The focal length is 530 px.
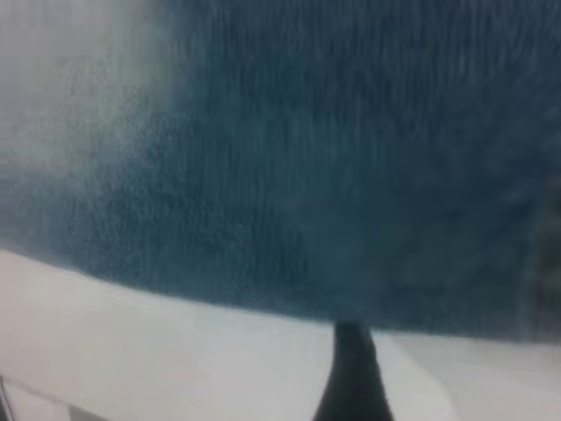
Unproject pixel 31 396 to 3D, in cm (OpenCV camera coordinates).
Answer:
(-11.5, 8.6, 24.9)

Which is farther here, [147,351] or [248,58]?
[147,351]

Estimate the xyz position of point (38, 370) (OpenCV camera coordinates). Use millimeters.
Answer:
(-108, 72, 241)

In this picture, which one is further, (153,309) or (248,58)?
(153,309)

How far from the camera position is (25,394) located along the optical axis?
0.250 meters

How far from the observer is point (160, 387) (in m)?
0.202

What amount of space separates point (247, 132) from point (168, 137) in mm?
25

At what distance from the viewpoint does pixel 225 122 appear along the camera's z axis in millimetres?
147

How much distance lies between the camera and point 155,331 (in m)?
0.195

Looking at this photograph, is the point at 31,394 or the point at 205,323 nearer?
the point at 205,323

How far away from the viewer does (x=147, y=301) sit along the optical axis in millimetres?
193

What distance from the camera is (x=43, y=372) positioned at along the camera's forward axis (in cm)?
23.9

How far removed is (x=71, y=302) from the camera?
21.5 cm

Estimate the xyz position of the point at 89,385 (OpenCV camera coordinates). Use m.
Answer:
(-0.080, 0.073, 0.225)

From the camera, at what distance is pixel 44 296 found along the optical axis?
0.223 meters

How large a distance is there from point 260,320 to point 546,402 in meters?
0.081

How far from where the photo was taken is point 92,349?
0.216m

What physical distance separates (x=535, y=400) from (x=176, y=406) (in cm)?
12.4

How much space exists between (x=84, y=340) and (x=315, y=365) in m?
0.106

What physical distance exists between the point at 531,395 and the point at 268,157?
0.294 ft
